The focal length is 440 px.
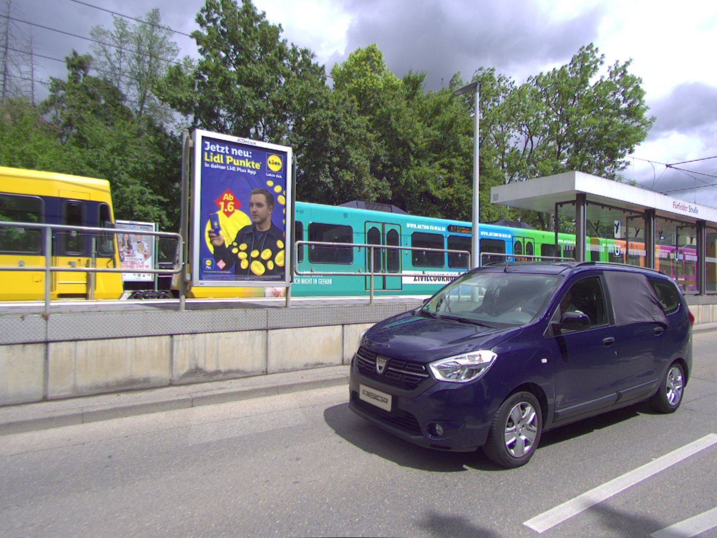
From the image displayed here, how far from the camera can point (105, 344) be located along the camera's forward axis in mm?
4733

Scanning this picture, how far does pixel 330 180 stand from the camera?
17568mm

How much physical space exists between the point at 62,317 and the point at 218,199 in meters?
2.13

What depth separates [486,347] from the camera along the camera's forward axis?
375 centimetres

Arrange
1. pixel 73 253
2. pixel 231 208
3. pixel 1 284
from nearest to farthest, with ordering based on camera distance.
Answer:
pixel 231 208, pixel 1 284, pixel 73 253

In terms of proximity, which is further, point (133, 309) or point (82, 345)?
point (133, 309)

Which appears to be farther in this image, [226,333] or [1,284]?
[1,284]

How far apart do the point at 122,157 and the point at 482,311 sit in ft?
49.3

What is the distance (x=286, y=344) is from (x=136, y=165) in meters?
13.1

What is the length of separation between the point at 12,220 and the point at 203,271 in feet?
6.41

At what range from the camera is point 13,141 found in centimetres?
1497

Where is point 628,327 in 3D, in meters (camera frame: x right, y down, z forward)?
(2.69, 0.56, 4.45)

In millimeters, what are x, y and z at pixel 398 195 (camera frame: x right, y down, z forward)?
(2083, -3693, 23077)

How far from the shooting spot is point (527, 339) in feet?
12.6

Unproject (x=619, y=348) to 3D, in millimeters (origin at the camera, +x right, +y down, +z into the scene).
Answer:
(2573, 754, 4386)

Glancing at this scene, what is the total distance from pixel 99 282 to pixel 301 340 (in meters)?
5.96

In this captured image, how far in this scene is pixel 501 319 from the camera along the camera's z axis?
422 cm

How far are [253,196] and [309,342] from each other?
207 centimetres

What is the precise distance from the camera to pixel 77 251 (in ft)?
30.4

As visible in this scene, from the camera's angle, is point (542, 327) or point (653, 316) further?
point (653, 316)

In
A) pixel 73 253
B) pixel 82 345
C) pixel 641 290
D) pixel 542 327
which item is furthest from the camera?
pixel 73 253

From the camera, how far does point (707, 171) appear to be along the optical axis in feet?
69.8

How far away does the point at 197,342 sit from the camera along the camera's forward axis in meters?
5.30
